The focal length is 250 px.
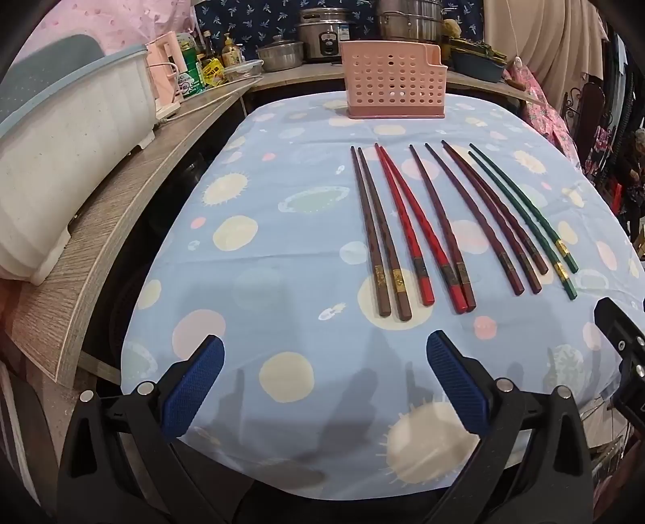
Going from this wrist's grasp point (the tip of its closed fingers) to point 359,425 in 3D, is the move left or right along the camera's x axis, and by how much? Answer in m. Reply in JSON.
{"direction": "right", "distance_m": 0.021}

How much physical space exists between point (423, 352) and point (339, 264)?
0.093 m

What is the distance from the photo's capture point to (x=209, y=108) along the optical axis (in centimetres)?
38.0

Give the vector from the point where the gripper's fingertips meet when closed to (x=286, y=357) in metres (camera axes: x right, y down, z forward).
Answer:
(-0.024, 0.029, 0.023)

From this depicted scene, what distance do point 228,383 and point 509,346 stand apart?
0.198m

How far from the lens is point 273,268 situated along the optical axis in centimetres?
20.1

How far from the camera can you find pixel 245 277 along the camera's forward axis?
0.651ft

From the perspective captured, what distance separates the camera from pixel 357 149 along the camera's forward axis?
0.305m

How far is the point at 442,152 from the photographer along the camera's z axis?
0.286 m

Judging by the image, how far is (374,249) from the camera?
0.197 metres

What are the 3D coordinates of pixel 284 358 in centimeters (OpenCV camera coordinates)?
(-2.5, 6.4, 15.3)

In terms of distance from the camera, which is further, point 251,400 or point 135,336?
point 135,336

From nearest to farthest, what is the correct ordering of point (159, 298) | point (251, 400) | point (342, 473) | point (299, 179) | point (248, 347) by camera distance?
point (342, 473)
point (251, 400)
point (248, 347)
point (159, 298)
point (299, 179)

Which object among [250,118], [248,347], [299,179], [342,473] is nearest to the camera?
[342,473]

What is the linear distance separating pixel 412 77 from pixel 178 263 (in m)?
0.441

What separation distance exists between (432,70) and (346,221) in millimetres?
340

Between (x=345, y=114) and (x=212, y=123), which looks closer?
(x=212, y=123)

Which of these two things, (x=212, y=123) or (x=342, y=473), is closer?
(x=342, y=473)

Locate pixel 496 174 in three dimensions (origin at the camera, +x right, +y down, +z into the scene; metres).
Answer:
(0.225, -0.112, 0.249)

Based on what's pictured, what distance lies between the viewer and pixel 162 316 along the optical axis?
7.18 inches

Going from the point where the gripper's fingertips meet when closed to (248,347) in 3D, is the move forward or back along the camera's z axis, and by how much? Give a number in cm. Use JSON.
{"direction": "forward", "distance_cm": 3.0}

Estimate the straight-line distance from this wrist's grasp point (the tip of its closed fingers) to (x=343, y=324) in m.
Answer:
0.038

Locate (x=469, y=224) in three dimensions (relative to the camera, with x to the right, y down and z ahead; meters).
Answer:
(0.138, -0.035, 0.204)

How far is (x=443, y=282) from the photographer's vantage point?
0.565 ft

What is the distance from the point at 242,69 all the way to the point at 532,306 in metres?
0.969

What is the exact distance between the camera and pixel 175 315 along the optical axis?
18.2cm

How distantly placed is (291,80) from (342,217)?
0.609 meters
